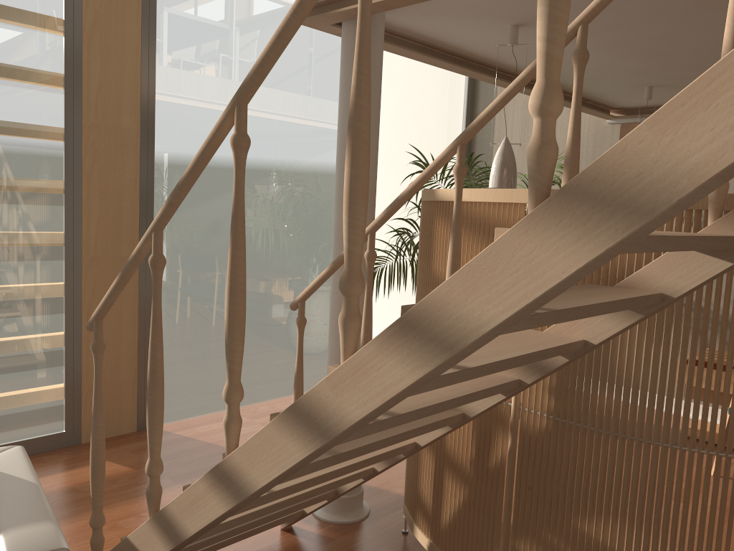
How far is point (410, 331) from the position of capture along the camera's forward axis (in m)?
1.18

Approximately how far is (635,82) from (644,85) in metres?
0.12

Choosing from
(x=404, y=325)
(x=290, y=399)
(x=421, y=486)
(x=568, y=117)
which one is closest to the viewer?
(x=404, y=325)

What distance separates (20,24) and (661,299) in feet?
11.5

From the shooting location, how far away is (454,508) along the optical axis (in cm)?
257

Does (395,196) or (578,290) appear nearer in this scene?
(578,290)

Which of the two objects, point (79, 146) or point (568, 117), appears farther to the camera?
point (568, 117)

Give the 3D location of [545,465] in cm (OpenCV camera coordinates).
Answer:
(63, 66, 222)

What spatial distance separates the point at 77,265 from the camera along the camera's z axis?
3825 mm

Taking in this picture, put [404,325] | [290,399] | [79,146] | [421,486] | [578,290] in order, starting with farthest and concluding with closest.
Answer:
[290,399], [79,146], [421,486], [578,290], [404,325]

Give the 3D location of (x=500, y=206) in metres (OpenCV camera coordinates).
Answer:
(0.49, -0.25, 2.33)

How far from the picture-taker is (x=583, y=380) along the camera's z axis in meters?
2.12

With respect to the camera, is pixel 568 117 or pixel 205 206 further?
pixel 568 117

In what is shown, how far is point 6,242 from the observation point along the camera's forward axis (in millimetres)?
3532

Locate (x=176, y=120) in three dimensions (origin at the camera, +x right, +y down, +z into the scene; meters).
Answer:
(-1.26, -1.02, 4.19)

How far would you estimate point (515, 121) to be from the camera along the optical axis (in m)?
6.13

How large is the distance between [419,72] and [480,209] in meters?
3.80

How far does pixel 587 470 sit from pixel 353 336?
47.9 inches

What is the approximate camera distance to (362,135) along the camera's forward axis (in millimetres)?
1282

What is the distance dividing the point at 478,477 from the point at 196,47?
10.8 feet

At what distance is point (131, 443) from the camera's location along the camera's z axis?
401cm

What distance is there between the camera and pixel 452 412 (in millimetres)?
2242

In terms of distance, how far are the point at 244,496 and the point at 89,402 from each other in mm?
2781
